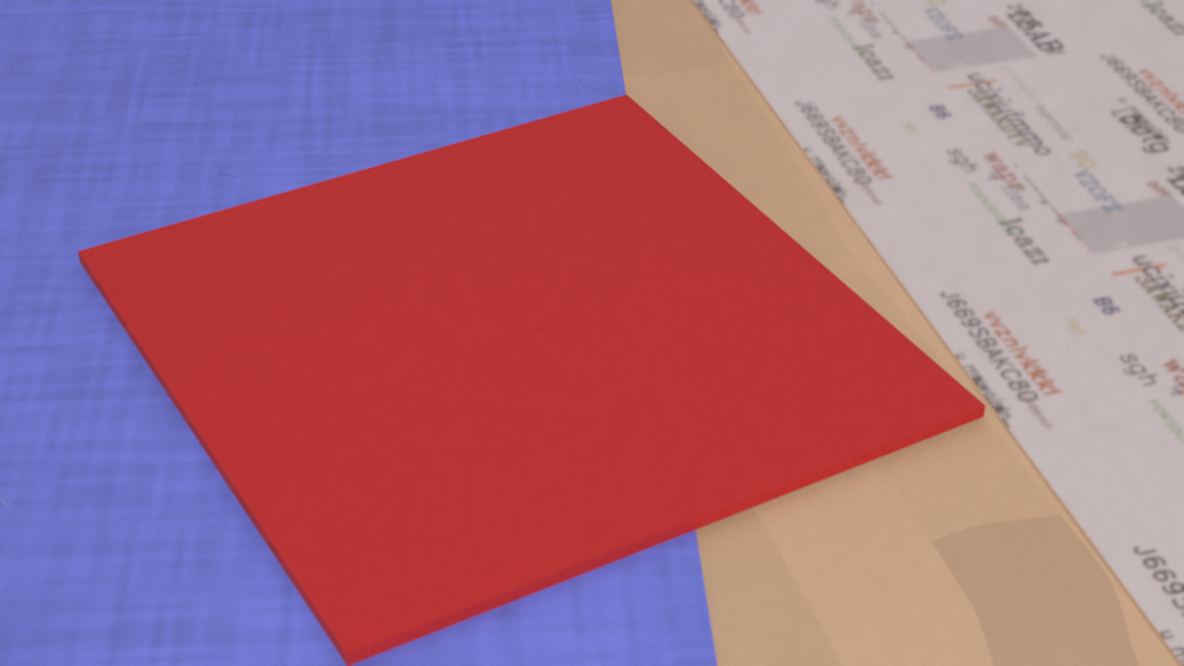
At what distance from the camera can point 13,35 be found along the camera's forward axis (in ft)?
1.293

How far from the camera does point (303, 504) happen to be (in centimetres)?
28.5

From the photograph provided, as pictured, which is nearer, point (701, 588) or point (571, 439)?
point (701, 588)

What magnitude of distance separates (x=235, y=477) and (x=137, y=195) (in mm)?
80

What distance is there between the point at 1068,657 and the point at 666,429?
2.60 inches

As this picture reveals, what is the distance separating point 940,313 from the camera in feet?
5.081

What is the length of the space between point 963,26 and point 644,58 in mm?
1568

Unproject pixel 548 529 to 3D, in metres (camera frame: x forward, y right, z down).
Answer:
(0.282, -0.006, 0.027)

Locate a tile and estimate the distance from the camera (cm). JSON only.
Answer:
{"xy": [509, 365], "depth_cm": 31.0}

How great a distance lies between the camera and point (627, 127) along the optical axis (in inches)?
14.40

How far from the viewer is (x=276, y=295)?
32.4 centimetres

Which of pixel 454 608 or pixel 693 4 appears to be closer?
pixel 454 608

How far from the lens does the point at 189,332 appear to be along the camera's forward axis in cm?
31.6

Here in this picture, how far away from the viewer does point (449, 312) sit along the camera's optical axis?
1.053ft

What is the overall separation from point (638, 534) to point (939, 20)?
1.693 meters

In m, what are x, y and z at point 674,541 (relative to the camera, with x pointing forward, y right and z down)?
(0.283, 0.011, 0.028)

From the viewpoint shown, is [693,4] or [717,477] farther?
[693,4]

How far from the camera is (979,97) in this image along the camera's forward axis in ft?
5.916
